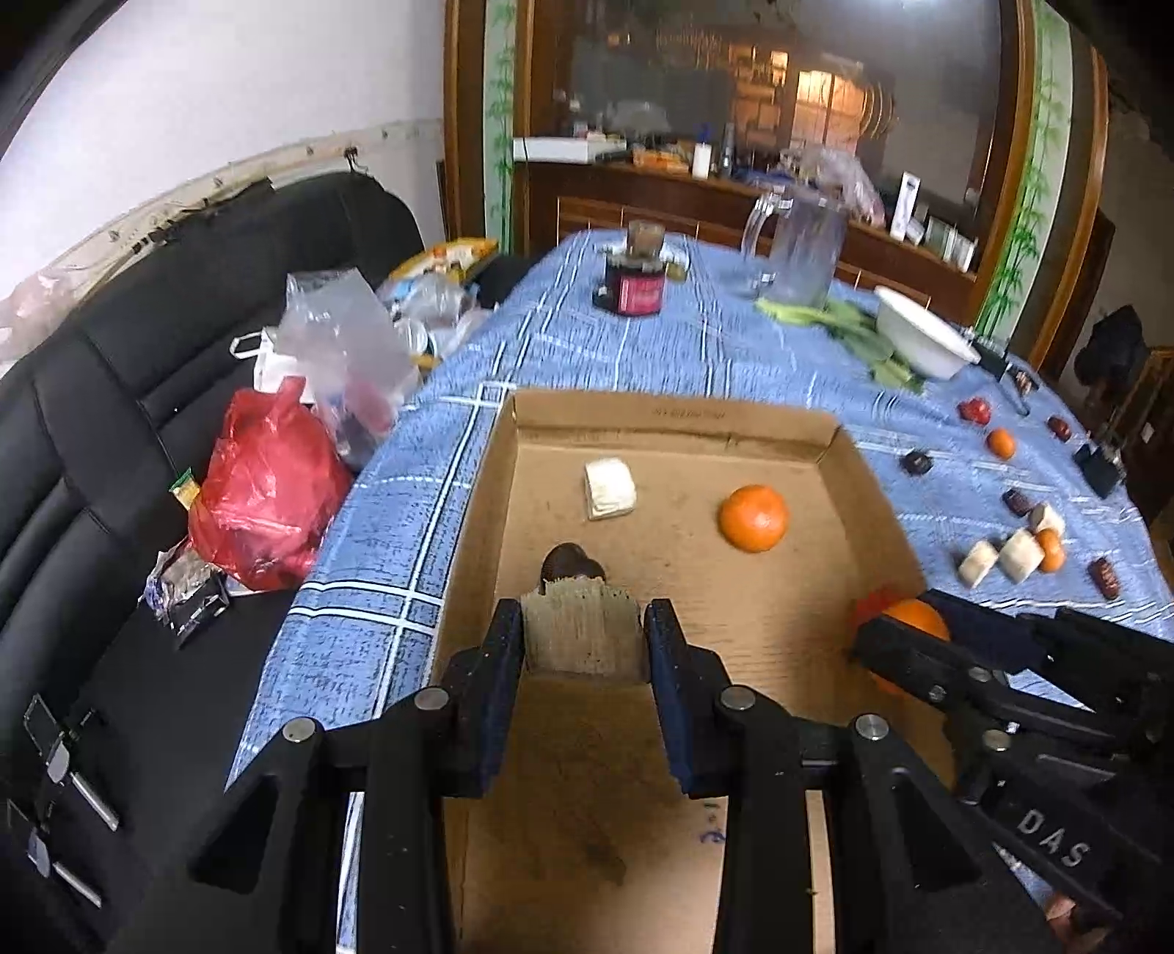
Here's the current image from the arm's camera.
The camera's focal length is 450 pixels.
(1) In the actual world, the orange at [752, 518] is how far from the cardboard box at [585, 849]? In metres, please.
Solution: From the orange at [752, 518] to the cardboard box at [585, 849] it is 0.161m.
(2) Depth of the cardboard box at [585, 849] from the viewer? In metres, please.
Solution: In camera coordinates, the cardboard box at [585, 849] has a depth of 0.122m.
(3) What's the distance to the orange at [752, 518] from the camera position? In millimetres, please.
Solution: The camera is separated from the orange at [752, 518] by 205mm.
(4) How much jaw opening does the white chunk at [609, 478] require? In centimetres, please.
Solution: The white chunk at [609, 478] measures 2.2cm across.
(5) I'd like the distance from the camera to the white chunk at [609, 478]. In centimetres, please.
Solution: In this image, the depth of the white chunk at [609, 478] is roughly 21.3cm.
